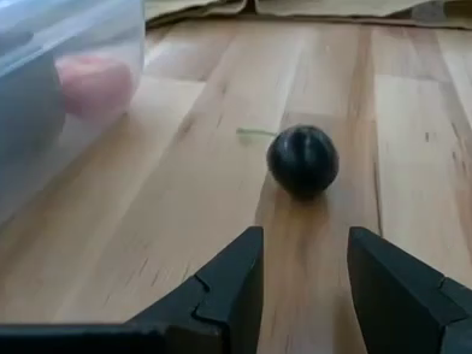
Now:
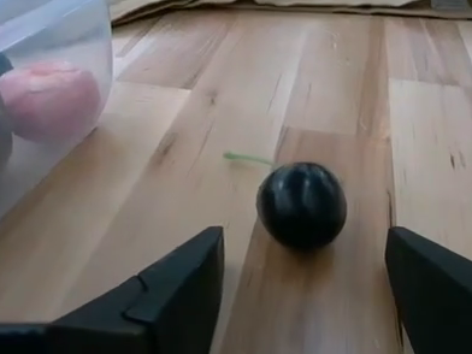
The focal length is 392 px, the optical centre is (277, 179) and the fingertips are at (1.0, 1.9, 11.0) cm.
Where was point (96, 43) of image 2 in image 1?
[132, 39]
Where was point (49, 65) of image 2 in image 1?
[93, 57]
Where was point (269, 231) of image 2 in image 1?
[277, 180]
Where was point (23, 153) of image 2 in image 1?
[72, 126]
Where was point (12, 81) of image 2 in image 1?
[64, 68]
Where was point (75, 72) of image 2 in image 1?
[114, 63]
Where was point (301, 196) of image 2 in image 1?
[303, 152]
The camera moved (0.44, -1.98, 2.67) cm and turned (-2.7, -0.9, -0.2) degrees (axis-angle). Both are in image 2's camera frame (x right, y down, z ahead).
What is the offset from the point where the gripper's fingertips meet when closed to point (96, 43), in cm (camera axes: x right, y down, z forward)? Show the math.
In image 1: (132, 39)
Lens distortion: small
Without the rotation = (132, 39) rotated by (2.7, 0.9, 0.2) degrees = (137, 18)
Parallax in x = 137 - 96 = 41 px
Pixels from centre = 137 - 277 = -140 px
Depth = (focal length × move right - pixels from centre × move ahead) / parallax = (392 × 0.44 - (-140) × 2.67) / 41 = (172.48 - (-373.8)) / 41 = 546.28 / 41 = 13.3 cm
Right of the camera = (x - centre x) × depth / focal length = (96 - 277) × 13.3 / 392 = -6.1 cm
Down from the camera = (y - centre y) × depth / focal length = (43 - 179) × 13.3 / 392 = -4.6 cm
Offset = (right, down, depth) - fingertips = (-6.1, -4.6, 13.3) - (1.0, 1.9, 11.0) = (-7.1, -6.5, 2.3) cm
Would closing now pinch that exact spot? no
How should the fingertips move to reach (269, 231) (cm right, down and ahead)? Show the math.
In image 1: (277, 180)
Lens distortion: small
Without the rotation = (277, 180) rotated by (2.7, 0.9, 0.2) degrees = (283, 162)
Parallax in y = 162 - 231 = -69 px
Pixels from centre = 162 - 179 = -17 px
Depth = (focal length × move down - pixels from centre × move ahead) / parallax = (392 × (-1.98) - (-17) × 2.67) / (-69) = (-776.16 - (-45.39)) / (-69) = -730.77 / (-69) = 10.6 cm
Right of the camera = (x - centre x) × depth / focal length = (269 - 277) × 10.6 / 392 = -0.2 cm
Down from the camera = (y - centre y) × depth / focal length = (231 - 179) × 10.6 / 392 = 1.4 cm
Offset = (right, down, depth) - fingertips = (-0.2, 1.4, 10.6) - (1.0, 1.9, 11.0) = (-1.2, -0.5, -0.4) cm
Would closing now pinch that exact spot? yes
